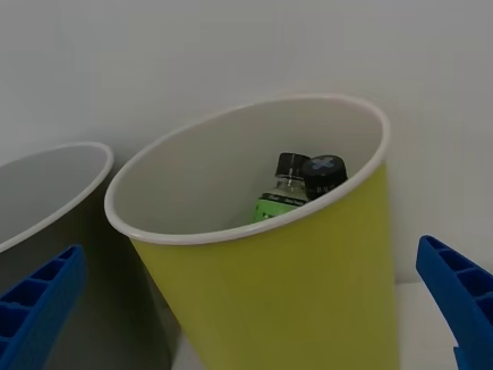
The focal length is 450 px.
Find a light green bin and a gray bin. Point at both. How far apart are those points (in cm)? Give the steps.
Light green bin: pixel (288, 327), depth ≈ 26.9 cm
Gray bin: pixel (88, 351), depth ≈ 35.1 cm
Gap across the image ≈ 16.2 cm
Depth gap = 35.1 - 26.9 = 8.2 cm
Distance = √(gap across the image² + depth gap²) = √(16.2² + 8.2²) = 18.2 cm
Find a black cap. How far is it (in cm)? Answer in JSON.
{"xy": [325, 174], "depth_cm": 30.4}
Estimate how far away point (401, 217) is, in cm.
44.7
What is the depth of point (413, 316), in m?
0.433
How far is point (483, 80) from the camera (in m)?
0.378
